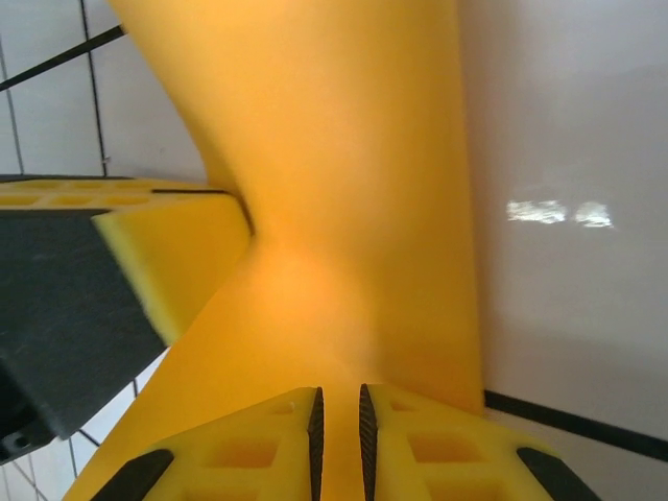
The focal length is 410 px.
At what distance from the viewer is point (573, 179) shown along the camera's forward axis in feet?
0.232

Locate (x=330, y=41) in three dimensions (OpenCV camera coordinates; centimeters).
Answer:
(-0.1, -4.7, 9.1)

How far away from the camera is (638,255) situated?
0.067 m

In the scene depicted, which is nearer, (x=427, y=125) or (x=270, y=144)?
(x=427, y=125)

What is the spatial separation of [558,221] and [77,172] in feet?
0.649

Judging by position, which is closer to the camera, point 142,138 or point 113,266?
point 113,266

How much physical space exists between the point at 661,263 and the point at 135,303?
103 mm

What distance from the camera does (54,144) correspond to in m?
0.197

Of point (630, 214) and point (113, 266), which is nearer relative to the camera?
point (630, 214)

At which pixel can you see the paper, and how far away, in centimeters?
(344,177), 9.7 centimeters

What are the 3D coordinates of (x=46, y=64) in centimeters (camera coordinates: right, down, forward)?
(-13.2, -8.8, 18.7)

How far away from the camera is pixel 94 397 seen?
3.81 inches

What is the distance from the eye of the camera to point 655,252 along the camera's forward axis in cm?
6.6

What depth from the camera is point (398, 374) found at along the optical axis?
0.099 metres

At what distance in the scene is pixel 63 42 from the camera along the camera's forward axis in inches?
6.83

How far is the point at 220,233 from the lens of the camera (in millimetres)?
112

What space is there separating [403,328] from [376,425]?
0.029m

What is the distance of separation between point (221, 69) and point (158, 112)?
0.041m
